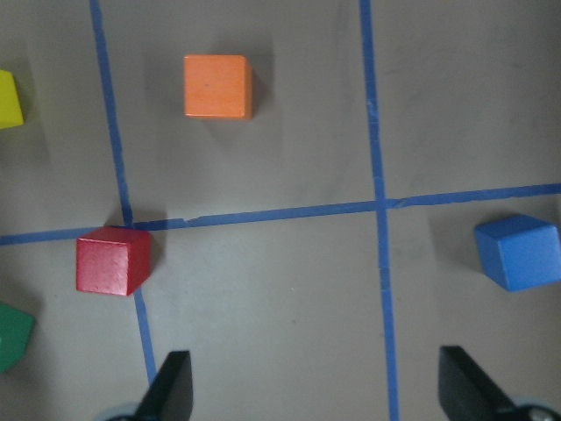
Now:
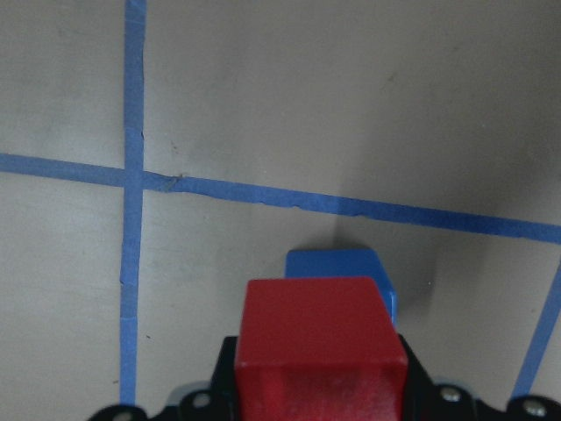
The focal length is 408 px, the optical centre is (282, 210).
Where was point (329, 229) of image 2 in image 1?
[494, 209]
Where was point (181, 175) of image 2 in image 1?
[406, 197]
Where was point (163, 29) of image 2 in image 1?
[388, 123]
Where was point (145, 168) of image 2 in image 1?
[386, 197]
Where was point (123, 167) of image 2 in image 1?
[374, 199]
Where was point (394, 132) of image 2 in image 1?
[519, 146]
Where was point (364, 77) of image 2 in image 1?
[497, 122]
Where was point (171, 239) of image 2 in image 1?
[405, 235]
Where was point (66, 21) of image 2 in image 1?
[338, 131]
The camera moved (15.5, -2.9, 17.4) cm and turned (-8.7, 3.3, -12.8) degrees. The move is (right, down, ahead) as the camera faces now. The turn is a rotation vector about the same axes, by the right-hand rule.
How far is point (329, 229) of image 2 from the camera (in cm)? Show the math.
Match in image 1: (494, 209)
Lens distortion: small
Corrected for the turn = (494, 209) rotated by (8.7, -3.3, 12.8) degrees = (468, 192)
Disparity in x = 468 - 329 = 139 px
Pixels from centre = 468 - 282 = 186 px
Depth = (focal length * move right - pixels from centre * move ahead) / disparity = (408 * 15.5 - 186 * 17.4) / 139 = (6324 - 3236.4) / 139 = 3087.6 / 139 = 22.2 cm
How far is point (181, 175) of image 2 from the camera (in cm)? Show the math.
Match in image 1: (406, 197)
Lens distortion: small
Corrected for the turn = (406, 197) rotated by (8.7, -3.3, 12.8) degrees = (389, 161)
Disparity in x = 389 - 181 = 208 px
Pixels from centre = 389 - 282 = 107 px
Depth = (focal length * move right - pixels from centre * move ahead) / disparity = (408 * 15.5 - 107 * 17.4) / 208 = (6324 - 1861.8) / 208 = 4462.2 / 208 = 21.5 cm
